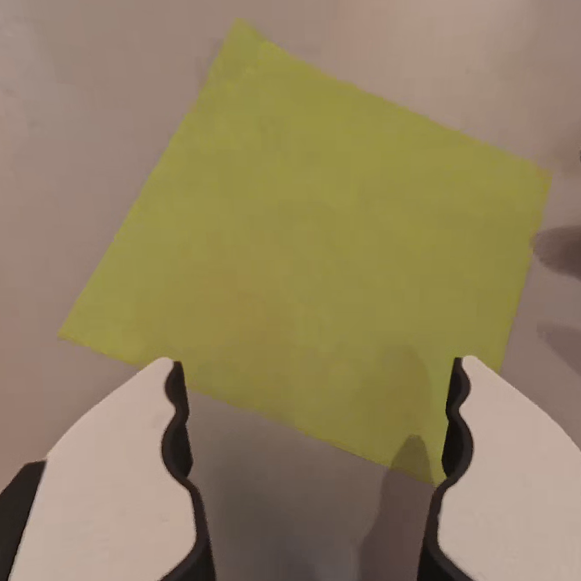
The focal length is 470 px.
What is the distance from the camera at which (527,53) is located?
0.254m

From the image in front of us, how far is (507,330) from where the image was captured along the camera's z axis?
184 mm

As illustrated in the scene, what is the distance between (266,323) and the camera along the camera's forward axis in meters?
0.176

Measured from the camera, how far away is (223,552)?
138mm

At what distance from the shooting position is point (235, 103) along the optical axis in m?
0.220

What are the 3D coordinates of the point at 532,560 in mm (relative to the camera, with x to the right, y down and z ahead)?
(36, 40, 60)

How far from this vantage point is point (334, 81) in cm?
23.2

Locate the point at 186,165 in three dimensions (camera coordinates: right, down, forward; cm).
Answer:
(-4.0, -4.5, 20.4)

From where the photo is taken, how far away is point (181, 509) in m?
0.073

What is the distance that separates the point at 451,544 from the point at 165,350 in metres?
0.126

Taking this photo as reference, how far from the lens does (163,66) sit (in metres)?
0.225

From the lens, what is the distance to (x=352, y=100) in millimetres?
228

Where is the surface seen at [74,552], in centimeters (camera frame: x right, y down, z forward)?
(-3.3, 4.0, 6.6)
